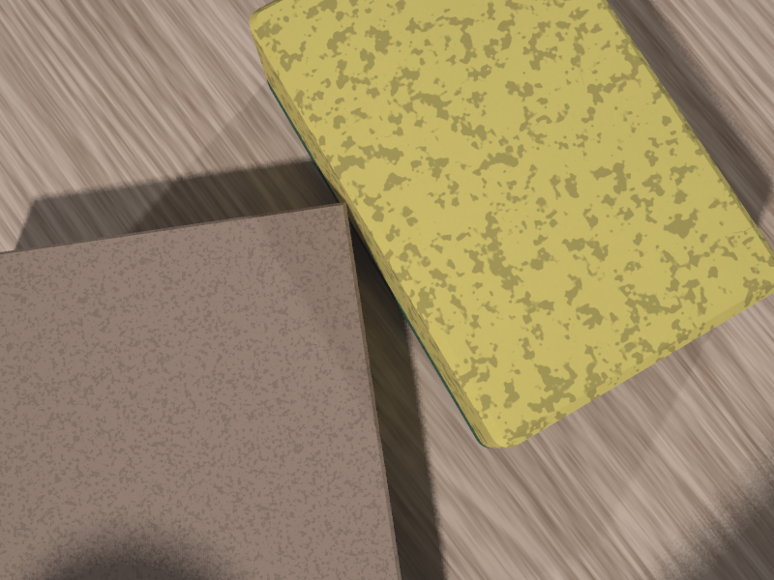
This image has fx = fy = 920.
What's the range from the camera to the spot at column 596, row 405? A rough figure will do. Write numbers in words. twenty-two centimetres
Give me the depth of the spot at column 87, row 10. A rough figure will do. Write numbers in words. twenty-four centimetres
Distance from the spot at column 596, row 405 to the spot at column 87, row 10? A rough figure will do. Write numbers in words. seventeen centimetres
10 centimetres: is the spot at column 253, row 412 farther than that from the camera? yes
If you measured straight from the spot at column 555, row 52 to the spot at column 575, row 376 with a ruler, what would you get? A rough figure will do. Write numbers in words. seven centimetres
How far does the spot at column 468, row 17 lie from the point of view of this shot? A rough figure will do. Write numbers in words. twenty centimetres
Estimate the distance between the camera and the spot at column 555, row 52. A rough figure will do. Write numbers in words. twenty centimetres
